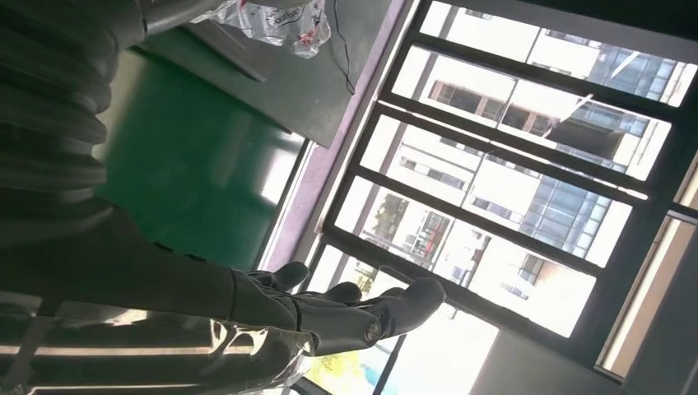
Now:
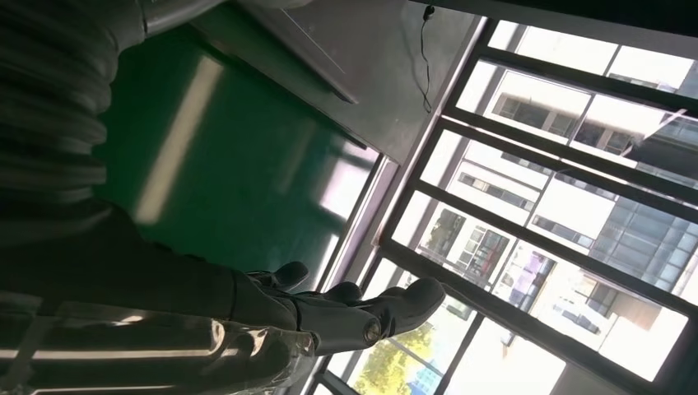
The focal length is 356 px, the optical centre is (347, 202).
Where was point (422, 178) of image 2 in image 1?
[362, 163]
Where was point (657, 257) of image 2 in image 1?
[574, 228]
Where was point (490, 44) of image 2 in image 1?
[422, 29]
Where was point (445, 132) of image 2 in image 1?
[383, 117]
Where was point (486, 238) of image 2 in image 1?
[428, 219]
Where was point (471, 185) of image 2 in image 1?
[412, 169]
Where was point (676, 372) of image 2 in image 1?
[589, 328]
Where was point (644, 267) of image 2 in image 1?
[565, 237]
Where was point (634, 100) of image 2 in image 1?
[552, 85]
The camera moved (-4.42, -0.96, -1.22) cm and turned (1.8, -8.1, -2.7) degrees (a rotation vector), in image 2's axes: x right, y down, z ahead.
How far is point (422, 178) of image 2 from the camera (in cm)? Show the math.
Match in image 1: (362, 163)
Lens distortion: small
With the camera's turn undone = (362, 163) rotated by (-1.8, 8.1, 2.7) degrees = (415, 176)
Parallax in x = 415 - 422 = -7 px, too small to triangulate
Depth ≈ 248.6 cm
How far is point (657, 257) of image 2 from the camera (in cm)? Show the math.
Match in image 1: (574, 228)
Lens distortion: small
With the camera's turn undone = (574, 228) rotated by (-1.8, 8.1, 2.7) degrees = (651, 256)
Parallax in x = 651 - 657 = -6 px, too small to triangulate
Depth ≈ 192.5 cm
